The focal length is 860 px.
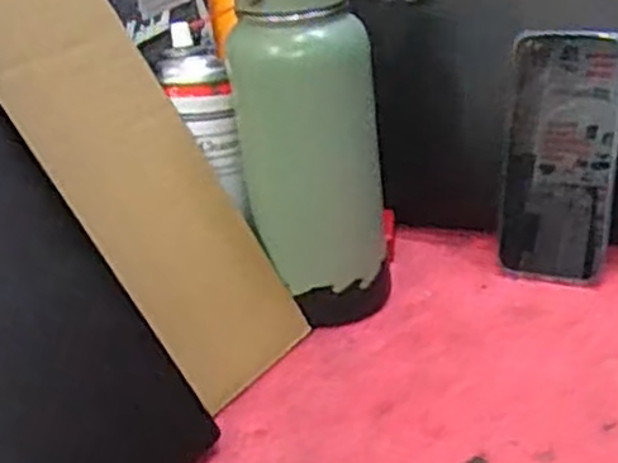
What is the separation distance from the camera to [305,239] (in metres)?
0.565

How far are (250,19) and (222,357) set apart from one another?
200 mm

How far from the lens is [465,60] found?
2.145ft

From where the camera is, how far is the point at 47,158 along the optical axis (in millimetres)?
476

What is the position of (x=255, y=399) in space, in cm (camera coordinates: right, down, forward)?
(-3.1, 10.3, 52.5)

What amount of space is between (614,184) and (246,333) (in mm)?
274

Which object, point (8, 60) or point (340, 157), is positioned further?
point (340, 157)

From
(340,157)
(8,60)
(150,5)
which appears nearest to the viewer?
(8,60)

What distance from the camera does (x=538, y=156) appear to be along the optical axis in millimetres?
599

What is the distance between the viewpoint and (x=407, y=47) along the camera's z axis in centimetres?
66.5

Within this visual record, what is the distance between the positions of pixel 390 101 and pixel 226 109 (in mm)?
158

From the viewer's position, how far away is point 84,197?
48.2 centimetres

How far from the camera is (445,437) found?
1.506 feet

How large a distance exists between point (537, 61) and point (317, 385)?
265mm

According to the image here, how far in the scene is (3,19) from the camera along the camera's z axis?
49.3 centimetres

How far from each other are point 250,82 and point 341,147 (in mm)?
68

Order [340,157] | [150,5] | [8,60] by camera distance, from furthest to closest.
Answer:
1. [150,5]
2. [340,157]
3. [8,60]

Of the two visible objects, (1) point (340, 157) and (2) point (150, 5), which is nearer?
(1) point (340, 157)

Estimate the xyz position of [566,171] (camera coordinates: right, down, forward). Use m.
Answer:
(0.182, -0.042, 0.594)

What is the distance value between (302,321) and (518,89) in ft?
0.717

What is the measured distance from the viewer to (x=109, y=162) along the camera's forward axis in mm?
507

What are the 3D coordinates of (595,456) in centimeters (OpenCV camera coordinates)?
(14.6, 11.4, 41.6)
